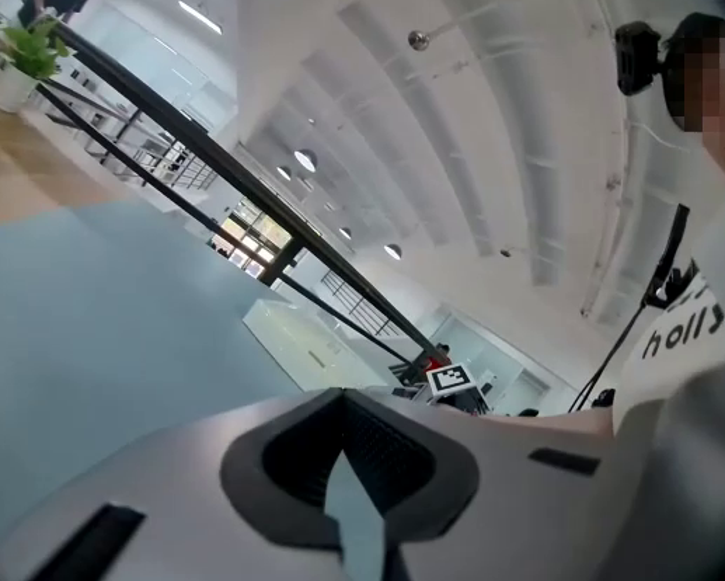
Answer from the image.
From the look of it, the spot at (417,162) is 12 feet from the camera.
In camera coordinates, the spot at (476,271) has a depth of 16 feet.
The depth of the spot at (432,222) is 17 feet.
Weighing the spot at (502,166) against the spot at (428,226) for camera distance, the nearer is the spot at (502,166).
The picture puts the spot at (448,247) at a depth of 18 feet.
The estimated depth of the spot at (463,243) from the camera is 17 feet.
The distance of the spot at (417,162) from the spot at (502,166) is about 6 feet.
